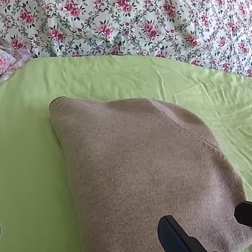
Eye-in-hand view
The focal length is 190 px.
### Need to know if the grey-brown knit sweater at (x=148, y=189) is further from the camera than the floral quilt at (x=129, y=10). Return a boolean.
False

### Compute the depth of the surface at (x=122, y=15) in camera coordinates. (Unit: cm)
51.9 centimetres or so.

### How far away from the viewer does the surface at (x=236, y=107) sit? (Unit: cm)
I'd estimate 50.3 centimetres.

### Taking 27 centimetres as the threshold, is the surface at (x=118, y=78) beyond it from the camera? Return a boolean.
True

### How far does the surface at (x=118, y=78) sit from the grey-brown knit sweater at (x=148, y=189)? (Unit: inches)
13.9 inches or so.

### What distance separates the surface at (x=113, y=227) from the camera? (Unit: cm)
About 16.1 centimetres.

